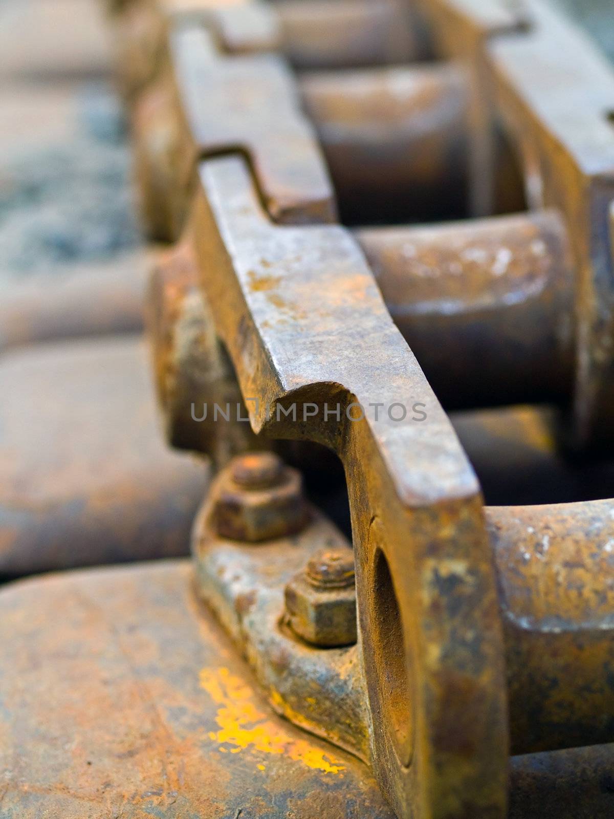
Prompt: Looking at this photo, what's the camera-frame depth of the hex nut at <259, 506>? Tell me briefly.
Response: Approximately 58.3cm.

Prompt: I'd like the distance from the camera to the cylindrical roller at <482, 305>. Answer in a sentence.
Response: It's 59.7cm away.

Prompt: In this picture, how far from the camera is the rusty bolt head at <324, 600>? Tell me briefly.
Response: Close to 51.3cm.

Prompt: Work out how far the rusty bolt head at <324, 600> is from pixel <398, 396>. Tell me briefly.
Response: Just about 8.6cm.

